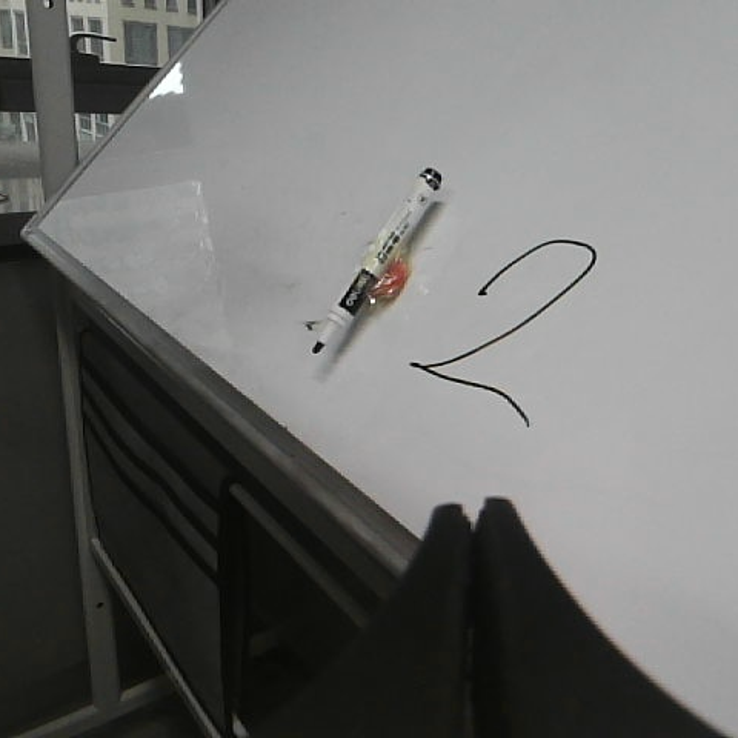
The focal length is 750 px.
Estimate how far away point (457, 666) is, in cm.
7.2
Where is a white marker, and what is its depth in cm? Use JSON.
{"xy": [408, 214], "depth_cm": 47.2}
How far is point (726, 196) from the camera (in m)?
0.38
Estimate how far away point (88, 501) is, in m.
1.07
